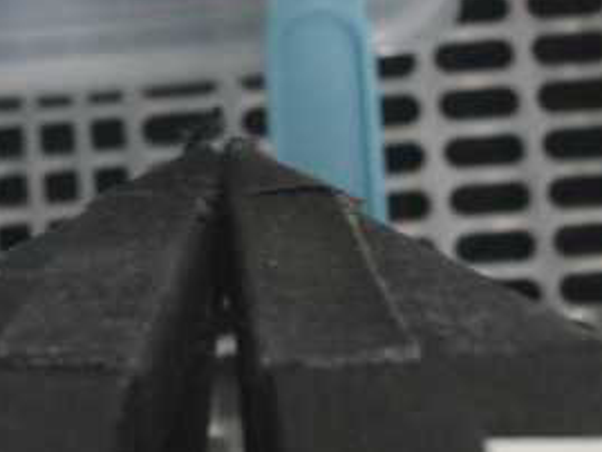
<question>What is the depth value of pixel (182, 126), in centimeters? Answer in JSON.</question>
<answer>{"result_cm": 40.6}</answer>
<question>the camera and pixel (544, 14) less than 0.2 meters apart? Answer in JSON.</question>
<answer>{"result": false}</answer>
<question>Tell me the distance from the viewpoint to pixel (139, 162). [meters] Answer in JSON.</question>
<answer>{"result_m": 0.404}</answer>
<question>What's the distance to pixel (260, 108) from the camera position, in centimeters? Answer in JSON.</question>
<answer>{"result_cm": 40.6}</answer>
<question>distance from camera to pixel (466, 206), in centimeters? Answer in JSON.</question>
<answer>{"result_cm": 42.1}</answer>
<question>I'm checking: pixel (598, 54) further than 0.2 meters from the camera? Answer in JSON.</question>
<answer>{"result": true}</answer>
